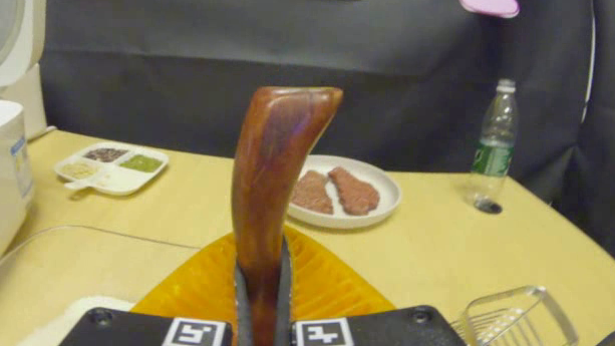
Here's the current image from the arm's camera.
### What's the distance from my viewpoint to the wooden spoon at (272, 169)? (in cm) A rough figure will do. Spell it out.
nine centimetres

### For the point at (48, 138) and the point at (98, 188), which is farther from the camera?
the point at (48, 138)

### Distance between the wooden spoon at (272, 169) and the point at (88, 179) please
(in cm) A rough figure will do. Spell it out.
forty-three centimetres

